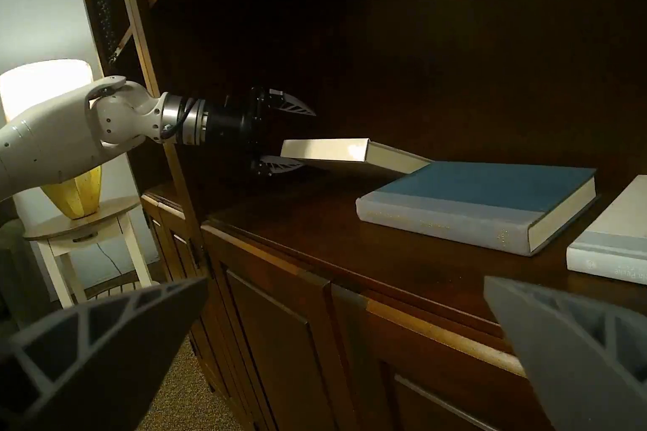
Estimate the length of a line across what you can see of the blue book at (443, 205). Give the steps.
Physical size ~ 25.6 cm
Opposite edges: (357, 200), (579, 213)
Apparent size = sqrt((579 - 357)**2 + (213 - 200)**2) = 222 px
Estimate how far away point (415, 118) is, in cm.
66.3
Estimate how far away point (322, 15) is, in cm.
76.4
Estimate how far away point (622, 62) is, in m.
0.404
